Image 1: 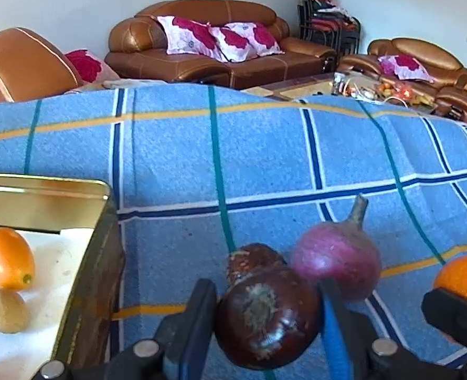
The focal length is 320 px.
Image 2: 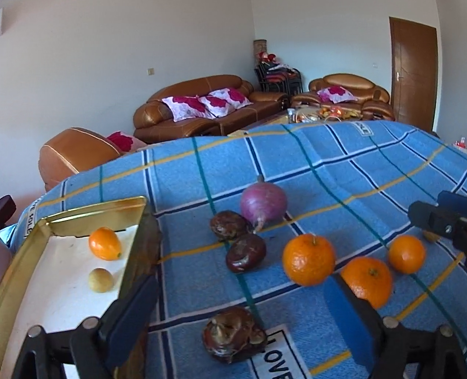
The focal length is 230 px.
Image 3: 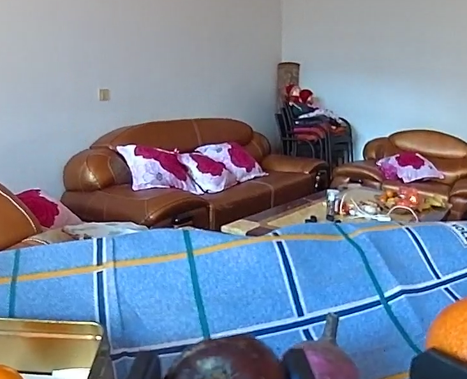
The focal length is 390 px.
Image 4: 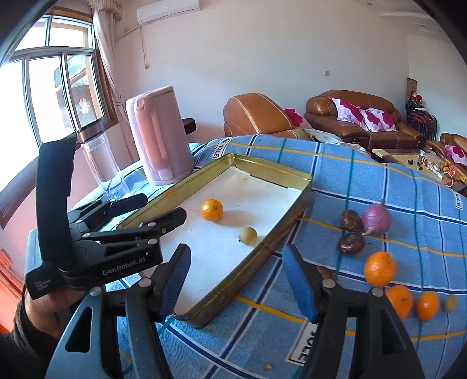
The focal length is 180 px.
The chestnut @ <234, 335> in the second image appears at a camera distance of 12.3cm.
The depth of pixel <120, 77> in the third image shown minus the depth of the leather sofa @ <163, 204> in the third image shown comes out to 78.5cm.
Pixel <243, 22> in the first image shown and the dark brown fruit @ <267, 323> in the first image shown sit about 308.6cm from each other.
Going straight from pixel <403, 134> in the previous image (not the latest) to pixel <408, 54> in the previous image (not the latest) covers 95.0cm.
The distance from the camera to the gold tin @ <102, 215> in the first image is 15.3cm.
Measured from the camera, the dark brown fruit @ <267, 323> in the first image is 9.6cm away.
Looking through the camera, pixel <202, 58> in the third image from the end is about 295.5cm away.
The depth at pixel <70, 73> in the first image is 95.0cm.
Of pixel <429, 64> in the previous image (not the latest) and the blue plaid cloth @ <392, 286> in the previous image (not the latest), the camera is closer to the blue plaid cloth @ <392, 286> in the previous image (not the latest).
